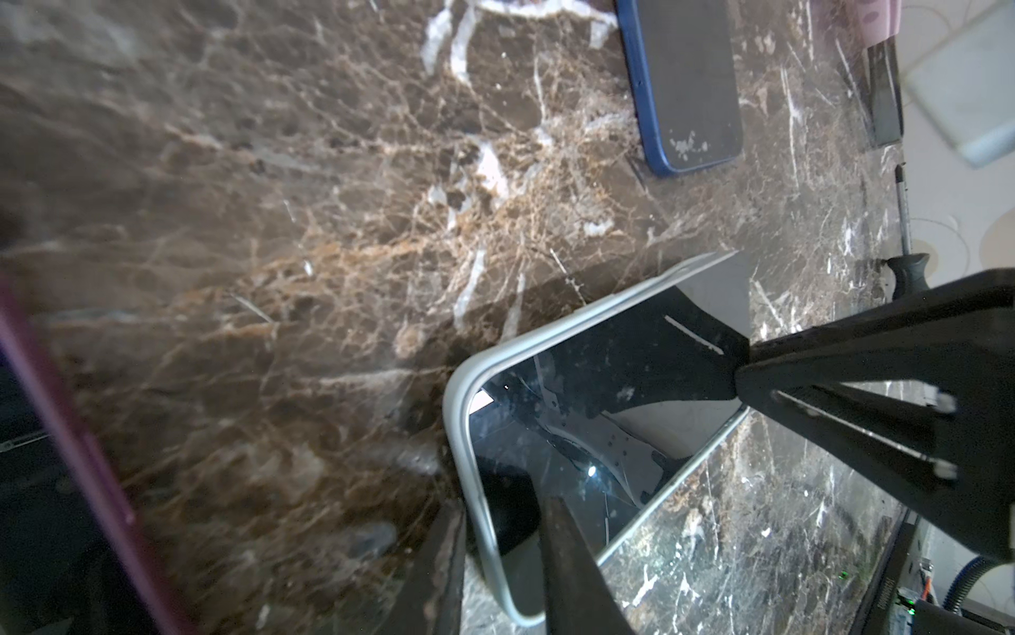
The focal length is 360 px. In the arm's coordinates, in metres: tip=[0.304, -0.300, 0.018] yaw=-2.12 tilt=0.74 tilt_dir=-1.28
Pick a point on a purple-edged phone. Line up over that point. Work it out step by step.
Purple-edged phone: at (82, 580)
Going straight down, the gripper lands at: (499, 523)
Gap right in the picture ≈ -0.076 m
Gap up in the picture ≈ 0.010 m (as if seen from straight overhead; perspective puts the point's pixel below the landing spot)
Picture right, in the arm's axes = (cos(yaw), sin(yaw)) = (cos(-2.12), sin(-2.12)) = (-0.522, -0.853)
Picture up, in the arm's axes = (-sin(yaw), cos(yaw)) = (0.853, -0.522)
Move = gap right × picture right + gap up × picture up = -0.076 × (-0.522, -0.853) + 0.010 × (0.853, -0.522) = (0.048, 0.060) m
Target = tip + move = (0.304, -0.300) + (0.048, 0.060) = (0.352, -0.240) m
Length of the move = √(0.048² + 0.060²) = 0.077 m
Already lined up (within 0.02 m)? 0.077 ≥ 0.02, so no
